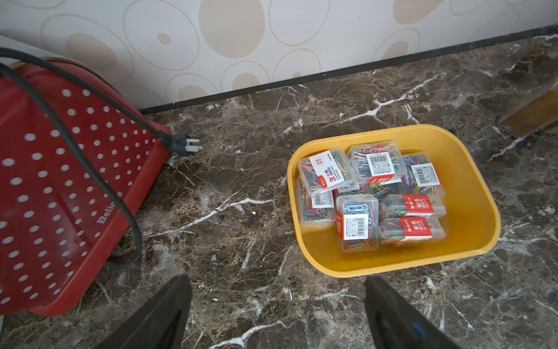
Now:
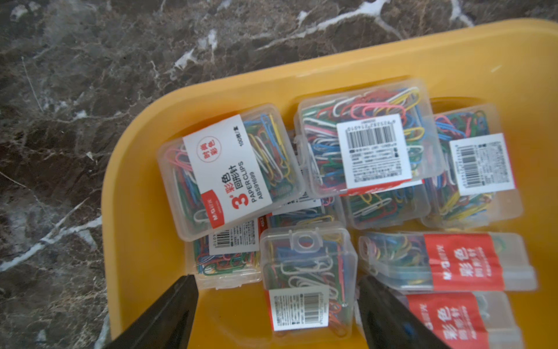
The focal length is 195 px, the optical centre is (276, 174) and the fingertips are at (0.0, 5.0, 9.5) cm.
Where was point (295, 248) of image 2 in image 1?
[352, 201]
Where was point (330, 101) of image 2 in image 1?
[362, 147]
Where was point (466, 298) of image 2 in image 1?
[422, 218]
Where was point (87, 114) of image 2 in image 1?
[241, 151]
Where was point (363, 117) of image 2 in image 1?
[375, 152]
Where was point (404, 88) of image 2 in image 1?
[389, 143]
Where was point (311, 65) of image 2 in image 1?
[357, 135]
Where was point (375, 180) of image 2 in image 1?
[382, 173]
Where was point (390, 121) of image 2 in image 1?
[385, 154]
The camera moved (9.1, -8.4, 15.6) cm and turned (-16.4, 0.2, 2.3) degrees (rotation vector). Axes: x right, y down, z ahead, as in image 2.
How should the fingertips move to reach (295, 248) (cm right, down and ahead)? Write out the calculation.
Match in image 1: (352, 201)
Lens distortion: small
With the camera's turn undone = (352, 201) rotated by (16.4, -0.2, -2.3) degrees = (351, 142)
Parallax in y = 142 - 248 = -106 px
Pixels from centre = 142 - 174 = -32 px
Depth = (focal length × move down - pixels from centre × move ahead) / parallax = (195 × (-8.4) - (-32) × 15.6) / (-106) = (-1638 - (-499.2)) / (-106) = -1138.8 / (-106) = 10.7 cm
Right of the camera ≈ 1.0 cm
Down from the camera ≈ 3.8 cm
Offset = (right, down, depth) - fingertips = (1.0, 3.8, 10.7) - (0.0, 5.0, 9.5) = (1.0, -1.2, 1.2) cm
Between the fingers? no
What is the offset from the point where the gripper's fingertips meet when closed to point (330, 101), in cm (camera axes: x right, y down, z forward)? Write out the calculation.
Match in image 1: (362, 147)
Lens distortion: small
With the camera's turn undone = (362, 147) rotated by (16.4, -0.2, -2.3) degrees = (366, 82)
Parallax in x = 366 - 330 = 36 px
Pixels from centre = 366 - 276 = 90 px
Depth = (focal length × move right - pixels from centre × move ahead) / parallax = (195 × 9.1 - 90 × 15.6) / 36 = (1774.5 - 1404) / 36 = 370.5 / 36 = 10.3 cm
Right of the camera ≈ 2.8 cm
Down from the camera ≈ -3.6 cm
Offset = (right, down, depth) - fingertips = (2.8, -3.6, 10.3) - (0.0, 5.0, 9.5) = (2.8, -8.6, 0.8) cm
Between the fingers? no
